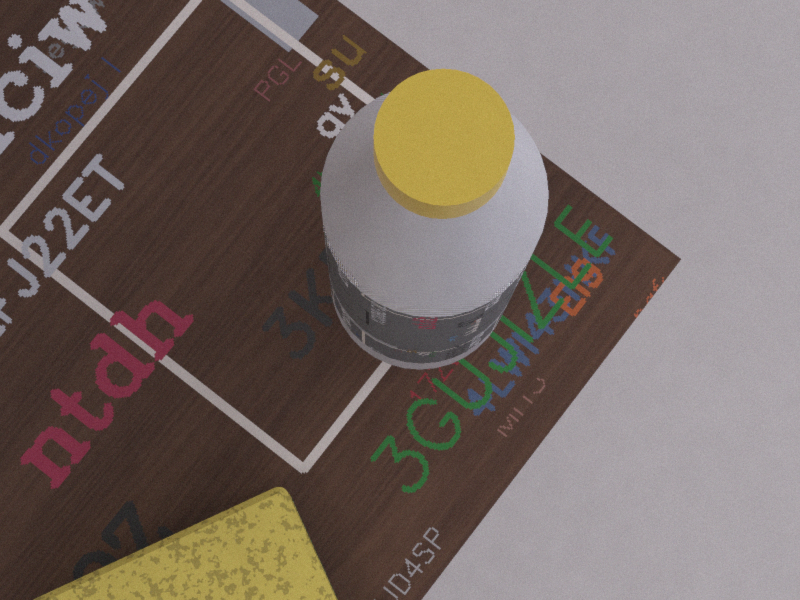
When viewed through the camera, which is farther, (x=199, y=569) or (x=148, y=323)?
(x=148, y=323)

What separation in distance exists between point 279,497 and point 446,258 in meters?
0.127

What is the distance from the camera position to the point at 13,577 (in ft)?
1.656

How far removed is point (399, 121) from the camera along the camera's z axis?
0.354m

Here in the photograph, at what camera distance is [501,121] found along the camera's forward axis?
35.5cm

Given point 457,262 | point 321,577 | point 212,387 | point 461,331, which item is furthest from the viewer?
point 212,387

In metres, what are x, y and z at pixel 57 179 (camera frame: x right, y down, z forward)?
(-0.108, -0.038, 0.526)

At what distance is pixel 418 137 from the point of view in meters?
0.354

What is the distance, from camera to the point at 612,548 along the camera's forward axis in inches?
54.04

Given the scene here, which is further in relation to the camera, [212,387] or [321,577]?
[212,387]

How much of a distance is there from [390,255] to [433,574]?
15.3 cm

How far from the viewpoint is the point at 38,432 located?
512 millimetres

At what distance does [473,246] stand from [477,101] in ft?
0.133

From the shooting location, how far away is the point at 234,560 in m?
0.479

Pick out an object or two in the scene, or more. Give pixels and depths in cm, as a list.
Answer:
- bottle (430, 217): 36.4 cm

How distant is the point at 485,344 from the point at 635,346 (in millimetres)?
898

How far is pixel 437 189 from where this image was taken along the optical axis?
35.2 cm

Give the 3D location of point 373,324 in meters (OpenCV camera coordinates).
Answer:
(-0.007, 0.007, 0.455)
